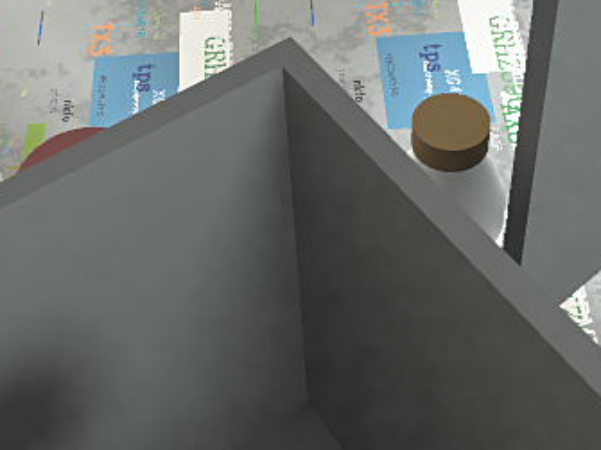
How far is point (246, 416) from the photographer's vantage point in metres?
0.555

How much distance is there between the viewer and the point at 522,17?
731 millimetres

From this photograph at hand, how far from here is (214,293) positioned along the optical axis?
0.475 m

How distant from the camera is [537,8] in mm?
343

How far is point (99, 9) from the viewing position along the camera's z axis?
2.465 feet

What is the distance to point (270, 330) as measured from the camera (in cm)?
51.8

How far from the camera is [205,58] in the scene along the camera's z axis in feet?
2.368
